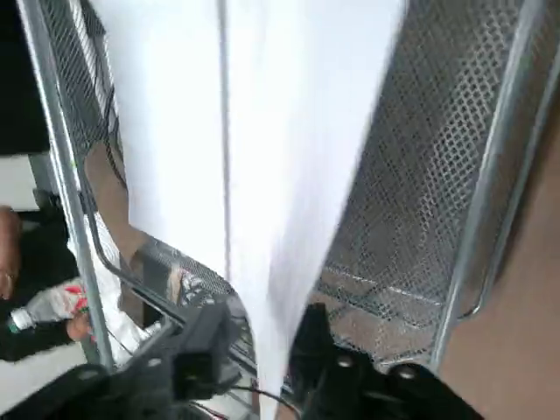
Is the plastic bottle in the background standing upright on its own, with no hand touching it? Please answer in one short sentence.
No, a person's hand is holding the bottle.
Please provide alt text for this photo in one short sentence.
A black gripper is positioned at white sheets in front of a silver metal mesh rack, with a person holding a bottle in the background.
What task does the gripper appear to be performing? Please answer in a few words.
Handling white paper at a mesh rack.
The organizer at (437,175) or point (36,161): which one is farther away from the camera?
point (36,161)
